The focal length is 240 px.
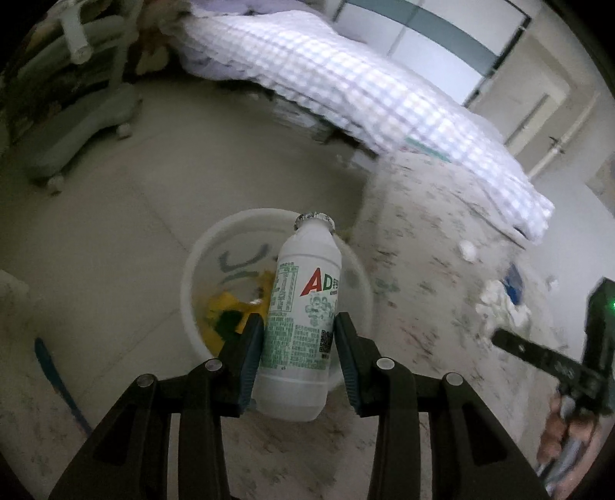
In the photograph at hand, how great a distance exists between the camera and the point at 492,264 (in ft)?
1.09

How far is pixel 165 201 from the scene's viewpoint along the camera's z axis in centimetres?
53.0

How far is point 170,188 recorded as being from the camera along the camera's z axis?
55.4cm

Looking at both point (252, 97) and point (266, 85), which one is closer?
point (266, 85)

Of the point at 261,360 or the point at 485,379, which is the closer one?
the point at 261,360

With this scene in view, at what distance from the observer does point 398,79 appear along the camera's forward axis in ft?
1.40

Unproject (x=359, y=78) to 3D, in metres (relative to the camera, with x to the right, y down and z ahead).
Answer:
(0.146, -0.446, 0.445)

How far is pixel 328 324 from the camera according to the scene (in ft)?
0.36

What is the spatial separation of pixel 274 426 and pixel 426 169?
0.48 meters

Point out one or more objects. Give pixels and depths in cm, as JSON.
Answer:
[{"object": "bottle", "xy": [303, 308], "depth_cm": 10.6}]

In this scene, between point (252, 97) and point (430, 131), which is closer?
point (430, 131)

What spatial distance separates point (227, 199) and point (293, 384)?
1.898 feet

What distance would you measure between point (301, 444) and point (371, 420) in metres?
0.10

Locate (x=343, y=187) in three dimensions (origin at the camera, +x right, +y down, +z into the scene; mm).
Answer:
(148, -248, 784)

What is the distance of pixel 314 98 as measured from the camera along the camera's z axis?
1.713 ft

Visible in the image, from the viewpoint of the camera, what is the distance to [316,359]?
103mm

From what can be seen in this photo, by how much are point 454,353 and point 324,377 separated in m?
0.20

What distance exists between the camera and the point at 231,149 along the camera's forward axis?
698 mm
